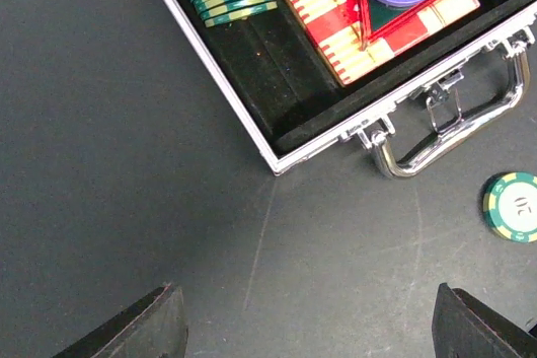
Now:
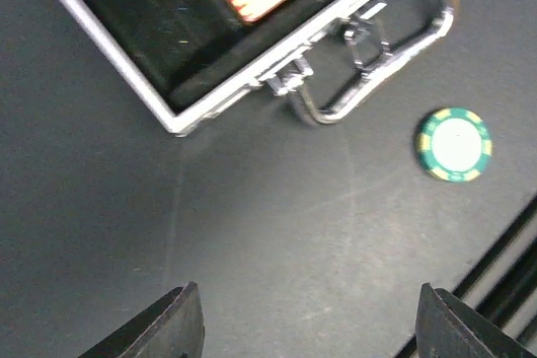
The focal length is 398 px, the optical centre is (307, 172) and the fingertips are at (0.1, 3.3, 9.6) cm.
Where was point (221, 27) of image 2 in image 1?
[320, 87]
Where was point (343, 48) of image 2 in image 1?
[422, 112]
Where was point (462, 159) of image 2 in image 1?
[527, 221]
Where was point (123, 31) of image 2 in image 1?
[241, 85]
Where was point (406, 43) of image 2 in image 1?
[478, 111]
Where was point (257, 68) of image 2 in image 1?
[350, 124]
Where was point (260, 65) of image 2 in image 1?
[353, 121]
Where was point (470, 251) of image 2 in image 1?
[529, 310]
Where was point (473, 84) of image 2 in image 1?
out of view
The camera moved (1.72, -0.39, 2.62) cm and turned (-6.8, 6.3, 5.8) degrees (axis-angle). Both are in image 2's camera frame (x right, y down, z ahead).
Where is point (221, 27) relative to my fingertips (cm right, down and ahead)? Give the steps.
Same point in image 1: (320, 87)
Lens distortion: small
With the camera's turn undone = (320, 87) rotated by (6.8, -6.3, -5.8) degrees = (264, 37)
Shift in x = 264 - 221 = 43 px
Pixels from centre = 264 - 307 = -43 px
Depth = (focal length × move right - pixels from centre × move ahead) / shift = (398 × 1.72 - (-43) × 2.62) / 43 = (684.56 - (-112.66)) / 43 = 797.22 / 43 = 18.5 cm
Right of the camera = (x - centre x) × depth / focal length = (221 - 307) × 18.5 / 398 = -4.0 cm
Down from the camera = (y - centre y) × depth / focal length = (27 - 172) × 18.5 / 398 = -6.7 cm
Offset = (right, down, depth) - fingertips = (-4.0, -6.7, 18.5) - (0.1, 3.3, 9.6) = (-4.1, -10.0, 8.9) cm
Between the fingers? no
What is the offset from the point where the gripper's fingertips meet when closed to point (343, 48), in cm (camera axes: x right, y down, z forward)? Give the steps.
Same point in image 1: (422, 112)
Lens distortion: small
With the camera's turn undone = (422, 112) rotated by (6.8, -6.3, -5.8) degrees = (369, 55)
Shift in x = 369 - 343 = 26 px
Pixels from centre = 369 - 307 = 62 px
Depth = (focal length × move right - pixels from centre × move ahead) / shift = (398 × 1.72 - 62 × 2.62) / 26 = (684.56 - 162.44) / 26 = 522.12 / 26 = 20.1 cm
Right of the camera = (x - centre x) × depth / focal length = (343 - 307) × 20.1 / 398 = 1.8 cm
Down from the camera = (y - centre y) × depth / focal length = (48 - 172) × 20.1 / 398 = -6.3 cm
Offset = (right, down, depth) - fingertips = (1.8, -6.3, 20.1) - (0.1, 3.3, 9.6) = (1.7, -9.6, 10.5) cm
Between the fingers? no
